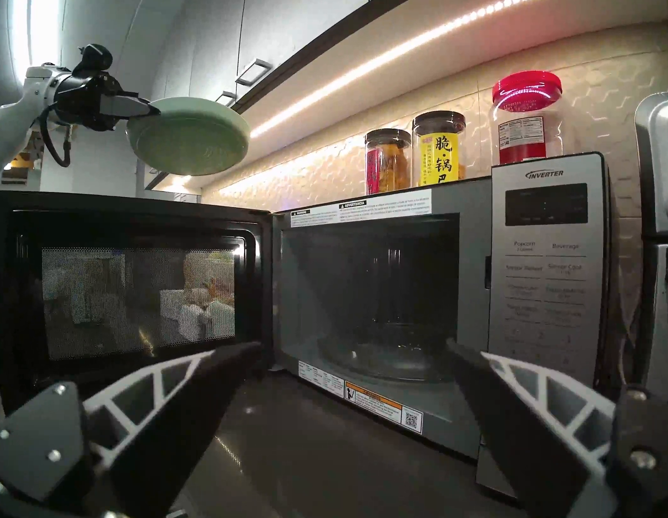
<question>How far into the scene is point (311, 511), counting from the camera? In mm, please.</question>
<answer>247 millimeters</answer>
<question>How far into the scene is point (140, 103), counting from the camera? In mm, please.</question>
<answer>360 millimeters</answer>
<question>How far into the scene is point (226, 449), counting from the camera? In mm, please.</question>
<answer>338 millimeters</answer>
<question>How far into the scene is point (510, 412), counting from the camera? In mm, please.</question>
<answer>73 millimeters</answer>
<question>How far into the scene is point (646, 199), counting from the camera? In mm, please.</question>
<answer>172 millimeters</answer>
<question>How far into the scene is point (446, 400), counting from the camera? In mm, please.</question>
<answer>356 millimeters</answer>
